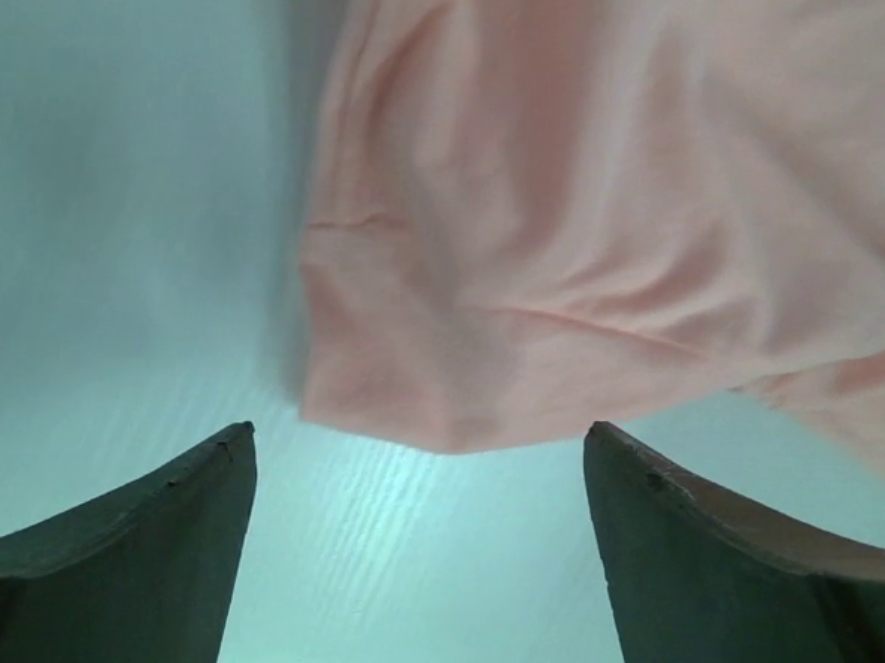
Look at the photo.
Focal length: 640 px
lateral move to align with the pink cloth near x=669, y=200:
Right 6.7 centimetres.
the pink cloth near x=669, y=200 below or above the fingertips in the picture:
Above.
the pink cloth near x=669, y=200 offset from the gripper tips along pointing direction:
6.1 centimetres.
